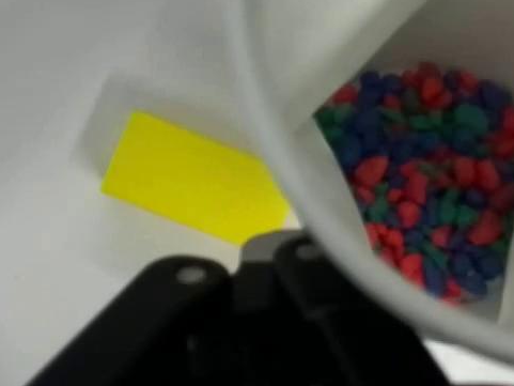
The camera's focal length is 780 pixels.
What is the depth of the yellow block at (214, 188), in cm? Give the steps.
Actual size ≈ 5.8 cm
Edges: (117, 150), (285, 217)
Size in pixels = √((285 − 117)² + (217 − 150)²) = 181 px
Depth = focal length × actual size ÷ size in pixels = 780 × 5.8 ÷ 181 = 25.0 cm
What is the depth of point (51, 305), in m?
0.272
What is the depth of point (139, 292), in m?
0.108
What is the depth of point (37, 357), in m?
0.272
